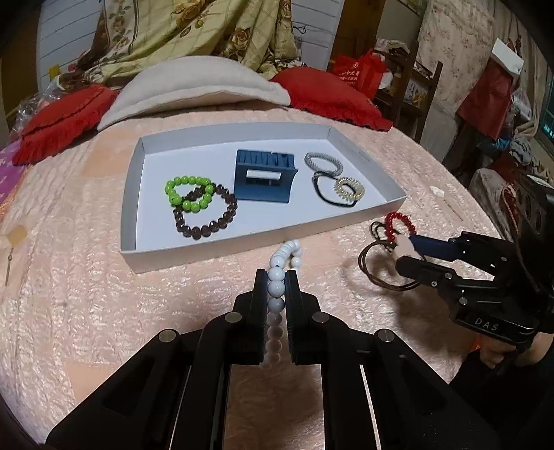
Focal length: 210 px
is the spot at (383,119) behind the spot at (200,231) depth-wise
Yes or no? yes
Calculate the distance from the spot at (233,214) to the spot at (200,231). approximately 40 millimeters
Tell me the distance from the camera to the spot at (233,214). approximately 215 millimeters
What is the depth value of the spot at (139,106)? approximately 318 millimeters
